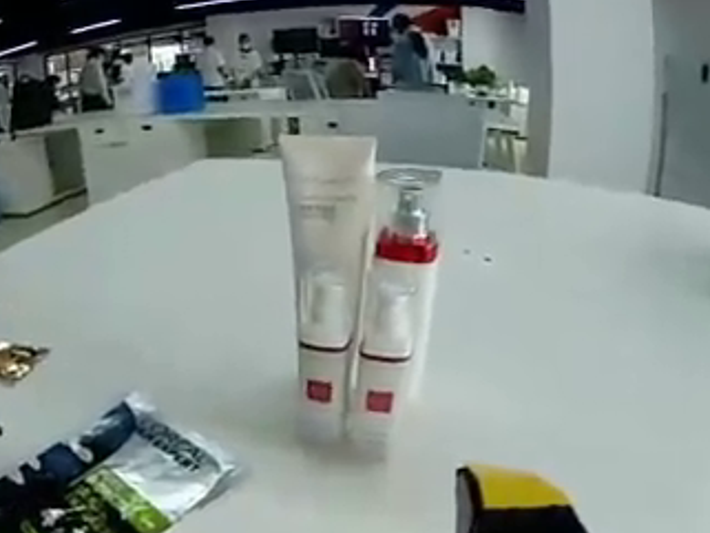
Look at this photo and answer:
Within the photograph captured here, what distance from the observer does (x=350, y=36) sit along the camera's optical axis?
4.59m

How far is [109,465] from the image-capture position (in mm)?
245

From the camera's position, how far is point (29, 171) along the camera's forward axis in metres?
2.99

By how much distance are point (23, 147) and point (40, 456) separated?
12.164 feet

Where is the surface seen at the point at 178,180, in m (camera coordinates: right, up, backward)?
(-0.397, 0.201, -0.994)

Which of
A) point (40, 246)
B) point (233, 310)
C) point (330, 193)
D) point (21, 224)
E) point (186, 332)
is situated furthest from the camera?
point (21, 224)

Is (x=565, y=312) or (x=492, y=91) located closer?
(x=565, y=312)

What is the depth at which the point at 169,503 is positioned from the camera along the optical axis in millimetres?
229

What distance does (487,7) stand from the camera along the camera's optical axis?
207.57 inches

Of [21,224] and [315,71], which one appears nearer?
[21,224]

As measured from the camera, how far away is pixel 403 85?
387.3 cm

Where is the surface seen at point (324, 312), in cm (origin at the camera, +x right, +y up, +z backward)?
(-1.7, -2.5, -25.1)

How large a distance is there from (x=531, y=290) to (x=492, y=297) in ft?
0.19

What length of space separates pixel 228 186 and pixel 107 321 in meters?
0.55

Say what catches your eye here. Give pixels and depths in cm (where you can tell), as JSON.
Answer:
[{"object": "gold packet", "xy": [9, 366], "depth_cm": 32.9}, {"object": "bench", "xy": [627, 385]}, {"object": "pump bottle", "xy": [388, 308], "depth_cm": 24.4}, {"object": "sachet", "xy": [100, 498], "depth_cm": 22.0}, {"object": "white tube", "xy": [330, 213], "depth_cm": 28.7}]

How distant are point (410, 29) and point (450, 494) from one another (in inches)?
167.49

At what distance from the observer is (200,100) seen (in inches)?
109.49

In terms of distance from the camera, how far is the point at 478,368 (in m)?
0.38
